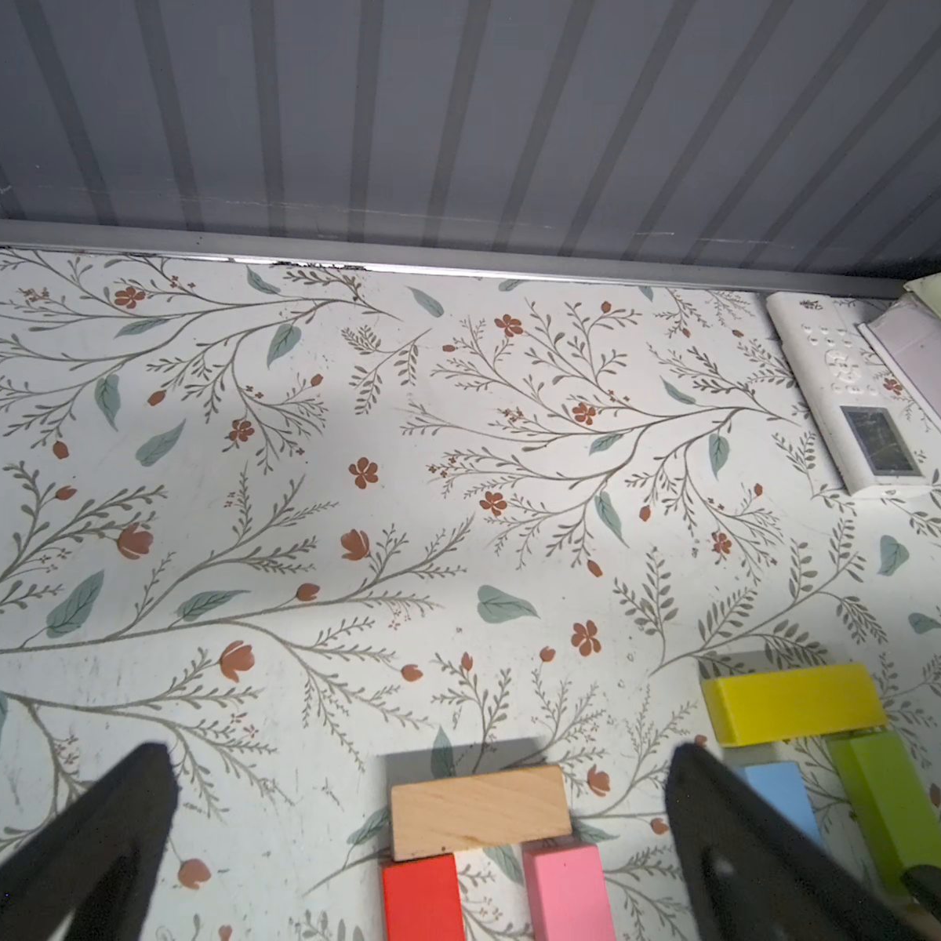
Q: If the wrist camera were rolled a full turn about its viewing axis before the shot, which side of the plain tan block at (452, 815) would the white remote appear on, right or left?
A: right
Q: The white remote should sit in the middle of the final image. Adding canvas is not allowed, only trimming: which side, left or right?
A: left
Q: Leaving out the nearer of the white remote and the lime green rectangular wooden block at (881, 779) to the camera, is the lime green rectangular wooden block at (881, 779) the one left?
A: no
Q: Suppose the plain tan block at (452, 815) and the white remote were aligned directly in front of the lens, one behind the other. Which would be hidden, the plain tan block at (452, 815) or the white remote?
A: the white remote
Q: Suppose the lime green rectangular wooden block at (881, 779) gets bumped leftward in the photo. Does that move it toward the centre?
A: yes
Q: With pixel rows counted downward from the top edge, which has the smaller row number, the plain tan block at (452, 815) or the white remote?
A: the white remote
